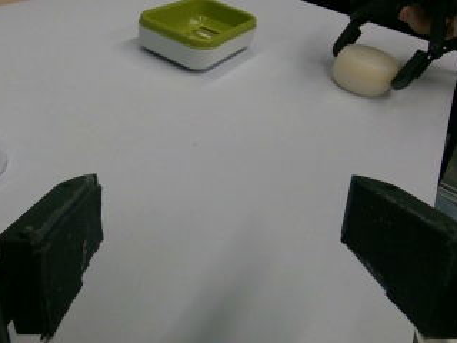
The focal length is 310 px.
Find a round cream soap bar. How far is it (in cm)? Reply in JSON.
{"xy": [364, 67], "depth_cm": 32.9}
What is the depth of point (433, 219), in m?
0.071
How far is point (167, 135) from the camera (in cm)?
25.1
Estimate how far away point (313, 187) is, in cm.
23.4
